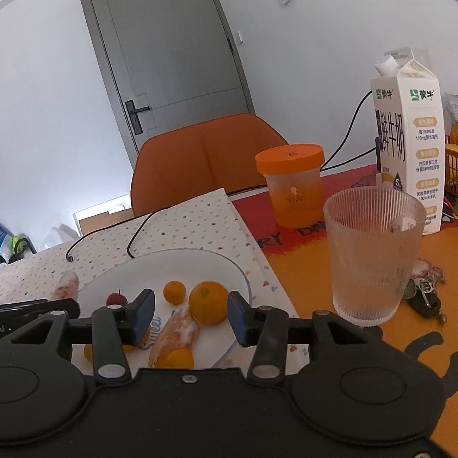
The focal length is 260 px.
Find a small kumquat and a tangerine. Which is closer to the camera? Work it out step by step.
Small kumquat: pixel (174, 291), depth: about 27.0 cm
Tangerine: pixel (208, 302), depth: about 22.4 cm
Depths: 22.4 < 27.0
Answer: tangerine
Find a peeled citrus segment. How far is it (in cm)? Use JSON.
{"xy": [177, 335], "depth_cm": 20.8}
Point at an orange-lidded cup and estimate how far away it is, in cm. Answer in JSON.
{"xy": [293, 183], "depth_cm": 32.6}
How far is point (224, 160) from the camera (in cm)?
73.0
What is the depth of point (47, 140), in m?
1.531
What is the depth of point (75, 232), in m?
1.790
